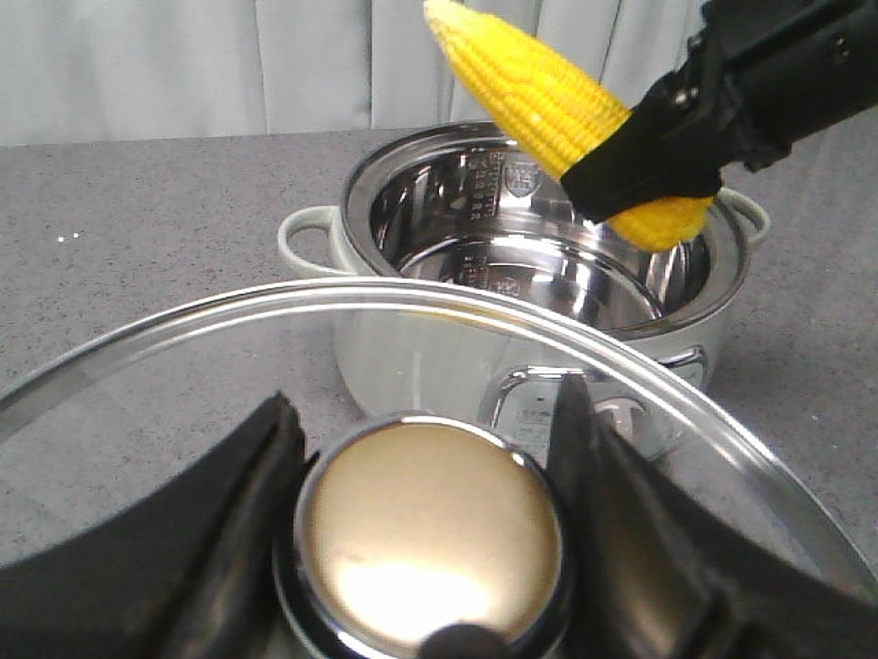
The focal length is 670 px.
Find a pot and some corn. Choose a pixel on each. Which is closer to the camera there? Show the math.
Pot: at (446, 205), depth ~ 48.6 cm
Corn: at (543, 102), depth ~ 33.1 cm
Depths: 33.1 < 48.6
Closer: corn
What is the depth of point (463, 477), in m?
0.10
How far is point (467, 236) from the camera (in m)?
0.50
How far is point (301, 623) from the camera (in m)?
0.09
